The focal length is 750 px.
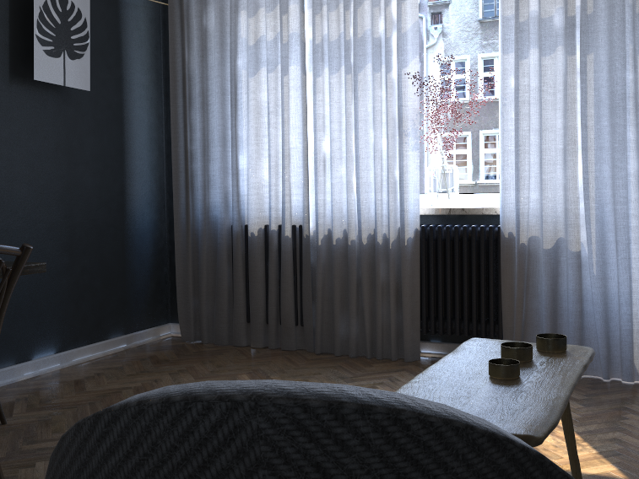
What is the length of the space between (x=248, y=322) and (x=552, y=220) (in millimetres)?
1902

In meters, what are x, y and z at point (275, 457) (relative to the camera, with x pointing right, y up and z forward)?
(-0.03, -0.13, 0.45)

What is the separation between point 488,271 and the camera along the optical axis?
400 centimetres

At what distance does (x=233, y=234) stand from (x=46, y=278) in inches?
43.2

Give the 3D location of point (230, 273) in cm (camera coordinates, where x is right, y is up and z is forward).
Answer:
(-55, -21, 460)

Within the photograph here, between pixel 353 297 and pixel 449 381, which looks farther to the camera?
pixel 353 297

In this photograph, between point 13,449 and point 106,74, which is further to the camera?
point 106,74

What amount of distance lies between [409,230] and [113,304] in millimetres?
1839

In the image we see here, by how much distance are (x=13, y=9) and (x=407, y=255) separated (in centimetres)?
239

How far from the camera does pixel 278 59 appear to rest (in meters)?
4.39

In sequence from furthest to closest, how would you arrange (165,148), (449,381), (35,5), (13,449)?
(165,148) → (35,5) → (13,449) → (449,381)

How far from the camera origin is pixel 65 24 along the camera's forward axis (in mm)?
3971

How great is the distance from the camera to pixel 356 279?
418 centimetres

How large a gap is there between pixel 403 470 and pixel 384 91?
147 inches

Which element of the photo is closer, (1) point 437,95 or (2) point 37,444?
(2) point 37,444

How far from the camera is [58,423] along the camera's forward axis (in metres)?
3.10

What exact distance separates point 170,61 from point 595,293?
2.83 m

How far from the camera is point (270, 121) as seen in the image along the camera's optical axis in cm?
438

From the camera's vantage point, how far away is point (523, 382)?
1.49 m

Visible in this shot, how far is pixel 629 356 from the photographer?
11.6 feet

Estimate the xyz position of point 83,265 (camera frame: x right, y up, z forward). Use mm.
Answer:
(-1344, -146, 4276)

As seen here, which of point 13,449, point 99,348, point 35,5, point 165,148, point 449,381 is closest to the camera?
point 449,381

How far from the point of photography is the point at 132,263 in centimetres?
467
